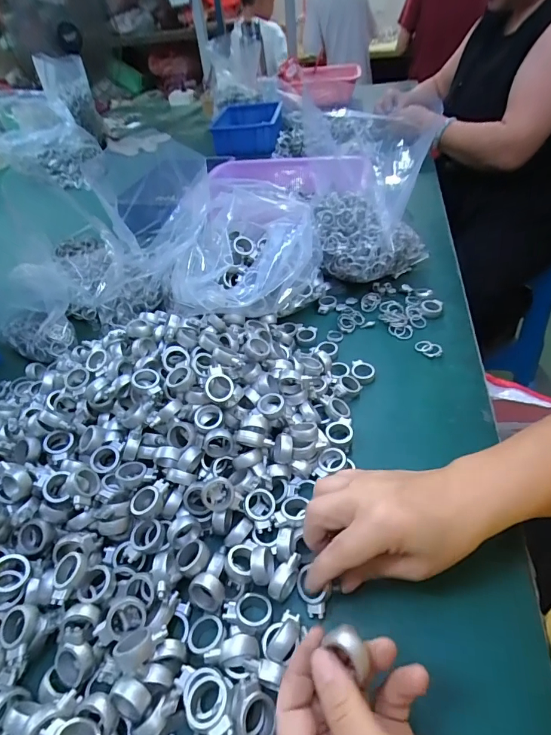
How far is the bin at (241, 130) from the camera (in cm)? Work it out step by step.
Edge pixels: (210, 128), (281, 128)
True size ≈ 21.0 cm
Size in pixels = 281 - 210 = 71 px
Focal length ≈ 400 px
Distance = focal length · true size / size in pixels = 400 · 21.0 / 71 = 118.3 cm
